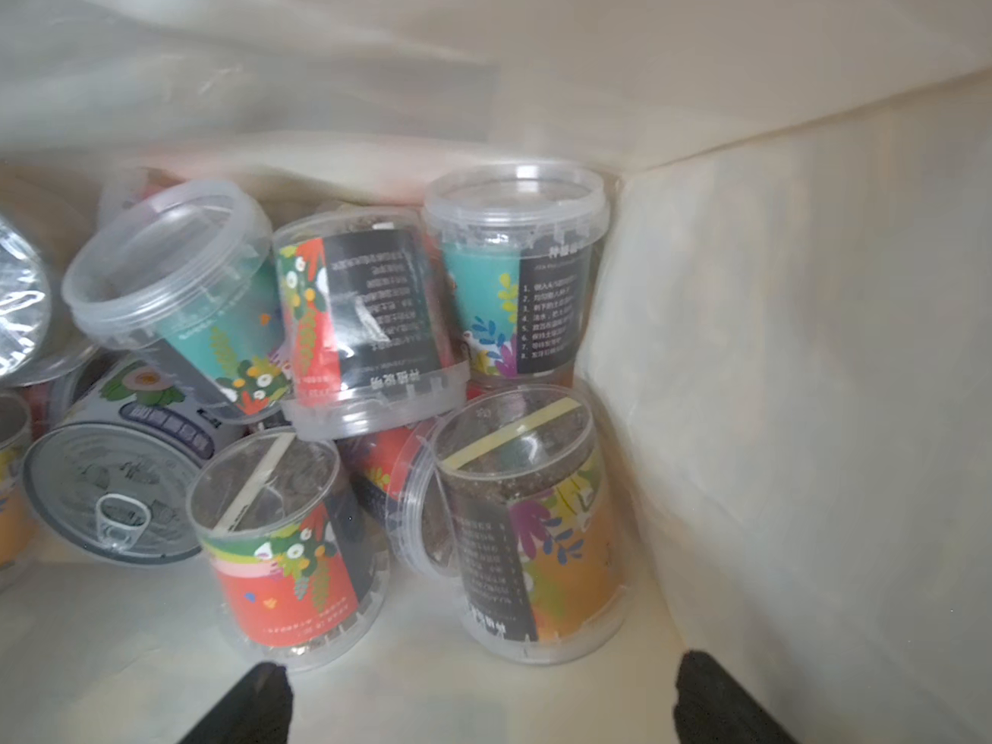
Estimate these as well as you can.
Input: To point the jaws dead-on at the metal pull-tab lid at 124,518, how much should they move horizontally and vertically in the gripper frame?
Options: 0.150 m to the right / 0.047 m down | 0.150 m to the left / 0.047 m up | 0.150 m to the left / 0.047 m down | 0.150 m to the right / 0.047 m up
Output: 0.150 m to the left / 0.047 m down
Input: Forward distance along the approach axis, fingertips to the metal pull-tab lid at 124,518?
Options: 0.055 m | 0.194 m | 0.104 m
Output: 0.104 m
